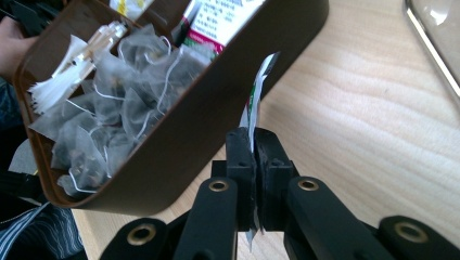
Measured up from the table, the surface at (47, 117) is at 2.4 in.
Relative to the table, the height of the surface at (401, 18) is 0.0 in.
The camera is 6.0 in above the table.
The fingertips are 2.1 in off the table.
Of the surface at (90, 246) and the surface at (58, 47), the surface at (58, 47) is higher.
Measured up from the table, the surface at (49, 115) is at 2.4 in.
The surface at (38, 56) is 2.1 in above the table.
